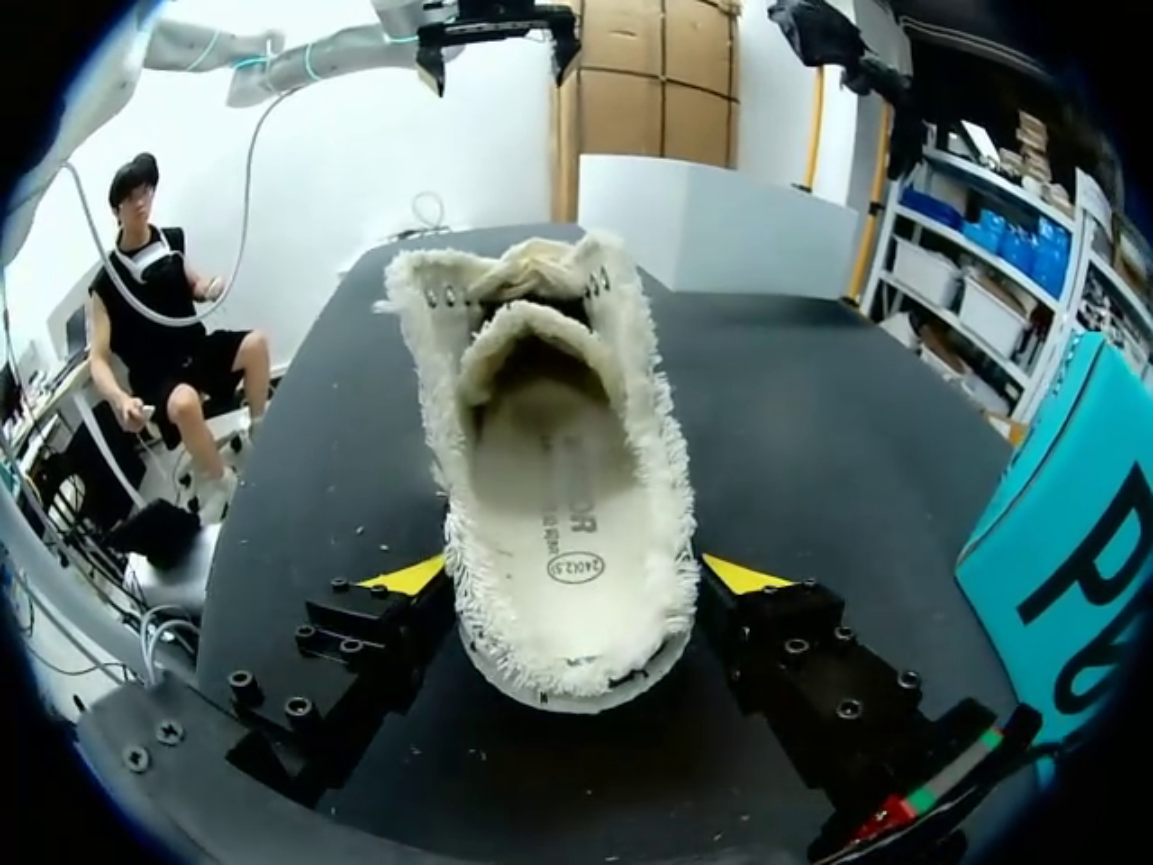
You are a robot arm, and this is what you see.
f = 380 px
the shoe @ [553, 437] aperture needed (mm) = 67
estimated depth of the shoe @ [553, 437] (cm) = 14.0
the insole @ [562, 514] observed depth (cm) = 12.2
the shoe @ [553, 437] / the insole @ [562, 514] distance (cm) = 3.1
